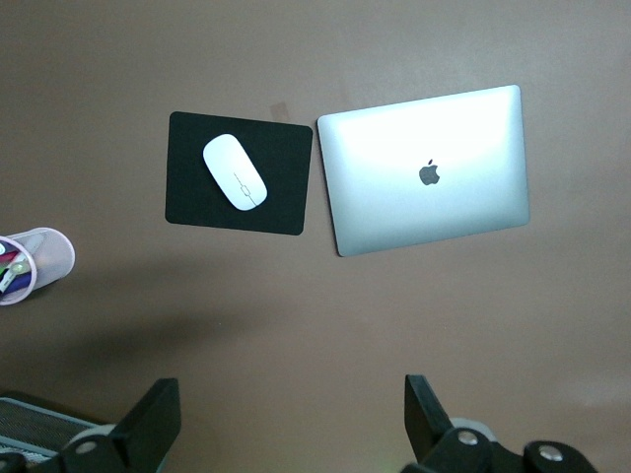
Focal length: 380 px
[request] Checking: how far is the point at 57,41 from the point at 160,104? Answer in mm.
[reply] about 156 mm
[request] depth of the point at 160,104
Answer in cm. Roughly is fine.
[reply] about 54 cm
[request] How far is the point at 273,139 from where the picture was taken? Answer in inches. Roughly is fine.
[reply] about 22 in
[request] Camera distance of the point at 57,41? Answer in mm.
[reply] about 520 mm
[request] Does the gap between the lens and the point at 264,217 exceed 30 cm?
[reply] yes
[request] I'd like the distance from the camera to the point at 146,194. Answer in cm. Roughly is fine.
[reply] about 56 cm
